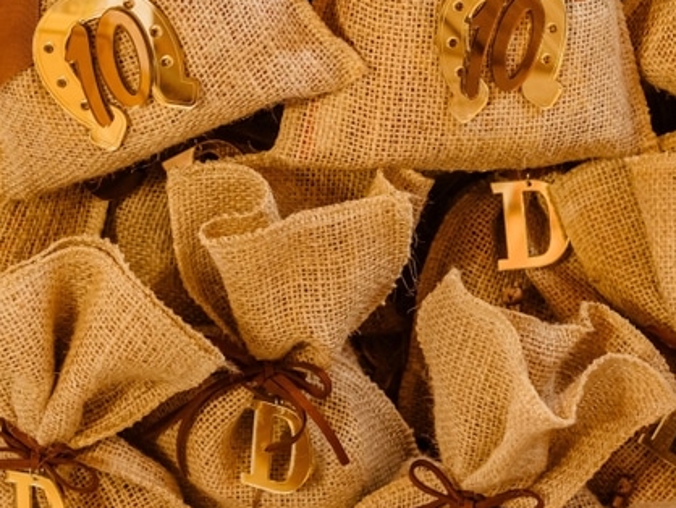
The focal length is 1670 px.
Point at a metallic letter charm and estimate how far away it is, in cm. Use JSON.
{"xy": [101, 59], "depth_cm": 59.0}
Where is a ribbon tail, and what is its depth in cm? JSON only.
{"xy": [10, 21], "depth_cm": 58.6}
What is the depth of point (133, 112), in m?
0.603
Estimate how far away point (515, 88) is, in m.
0.616
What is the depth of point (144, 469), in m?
0.623
